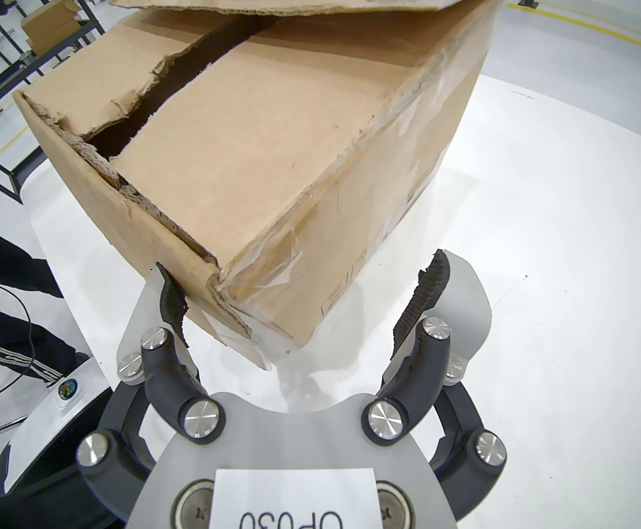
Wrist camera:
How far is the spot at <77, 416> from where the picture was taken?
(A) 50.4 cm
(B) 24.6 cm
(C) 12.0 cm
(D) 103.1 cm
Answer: (A) 50.4 cm
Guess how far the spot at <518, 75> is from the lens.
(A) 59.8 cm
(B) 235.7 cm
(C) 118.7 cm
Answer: (C) 118.7 cm
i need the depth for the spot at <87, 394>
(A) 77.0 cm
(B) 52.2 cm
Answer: (B) 52.2 cm
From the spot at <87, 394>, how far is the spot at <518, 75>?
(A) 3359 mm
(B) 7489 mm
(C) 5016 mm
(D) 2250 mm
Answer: (D) 2250 mm
